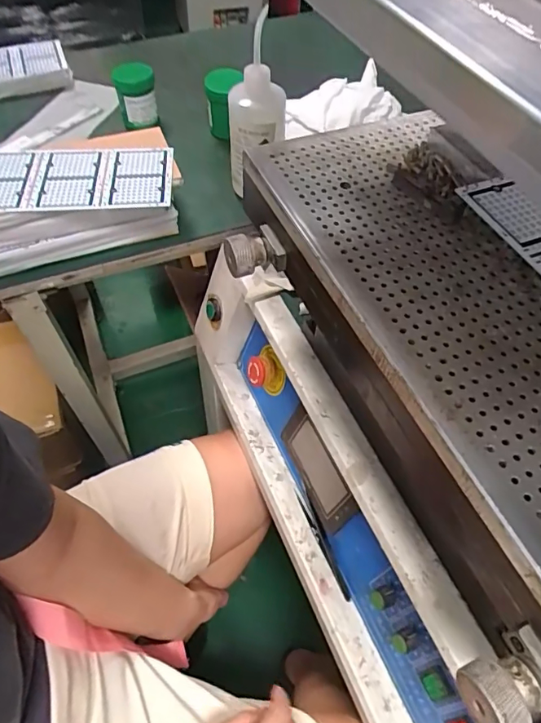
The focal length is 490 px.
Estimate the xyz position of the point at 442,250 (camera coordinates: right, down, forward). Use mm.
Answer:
(128, -83, 367)

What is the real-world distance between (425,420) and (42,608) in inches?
15.13

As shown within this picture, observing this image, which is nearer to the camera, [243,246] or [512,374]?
[512,374]

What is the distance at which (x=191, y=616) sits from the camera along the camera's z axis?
599 mm

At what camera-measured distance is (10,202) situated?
1.926 feet

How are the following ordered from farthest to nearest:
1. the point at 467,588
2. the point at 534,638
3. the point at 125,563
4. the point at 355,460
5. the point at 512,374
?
the point at 125,563 > the point at 355,460 > the point at 467,588 > the point at 512,374 > the point at 534,638

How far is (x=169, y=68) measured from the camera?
3.193 feet

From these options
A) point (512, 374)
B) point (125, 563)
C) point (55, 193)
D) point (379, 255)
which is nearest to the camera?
point (512, 374)

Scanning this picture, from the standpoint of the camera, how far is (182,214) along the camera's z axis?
0.687 m

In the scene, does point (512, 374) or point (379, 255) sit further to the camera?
point (379, 255)

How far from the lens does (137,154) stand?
0.631 meters

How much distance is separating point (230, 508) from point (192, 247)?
0.357 metres

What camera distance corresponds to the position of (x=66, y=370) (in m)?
0.760

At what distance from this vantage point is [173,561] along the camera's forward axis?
1.943 feet

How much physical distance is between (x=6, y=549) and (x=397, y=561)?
12.50 inches

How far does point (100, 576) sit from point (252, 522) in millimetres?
240

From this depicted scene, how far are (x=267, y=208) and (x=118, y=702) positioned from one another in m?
0.478

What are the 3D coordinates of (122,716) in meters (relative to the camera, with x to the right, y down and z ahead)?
(-0.138, 0.330, 0.458)

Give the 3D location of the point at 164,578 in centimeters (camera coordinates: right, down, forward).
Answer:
(-12.3, 25.1, 57.1)

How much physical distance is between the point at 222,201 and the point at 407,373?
50.0cm

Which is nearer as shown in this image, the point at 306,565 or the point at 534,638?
the point at 534,638

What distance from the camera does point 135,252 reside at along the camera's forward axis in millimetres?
661

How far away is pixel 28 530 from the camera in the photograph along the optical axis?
15.81 inches
